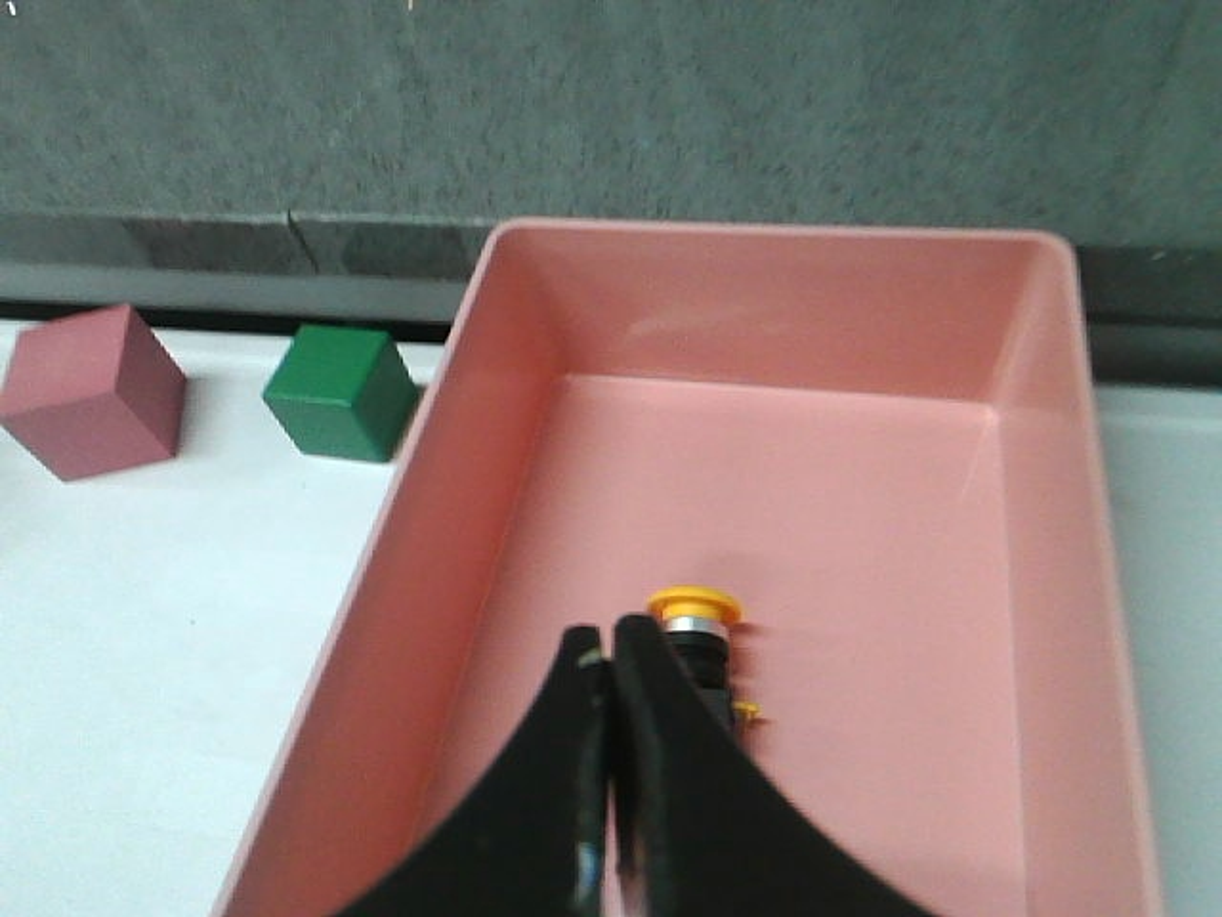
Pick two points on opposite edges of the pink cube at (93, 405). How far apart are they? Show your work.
Physical size ≈ 8.0 cm
Endpoints: (73, 316), (108, 471)
Apparent size = √((108 - 73)² + (471 - 316)²) = 159 px
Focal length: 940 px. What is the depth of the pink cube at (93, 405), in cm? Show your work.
Distance = focal length × physical size / apparent size = 940 × 8.0 / 159 = 47.3 cm
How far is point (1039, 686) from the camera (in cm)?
33.3
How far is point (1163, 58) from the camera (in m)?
0.439
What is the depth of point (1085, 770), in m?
0.281
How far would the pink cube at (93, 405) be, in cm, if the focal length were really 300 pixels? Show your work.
Distance = focal length × physical size / apparent size = 300 × 8.0 / 159 = 15.1 cm
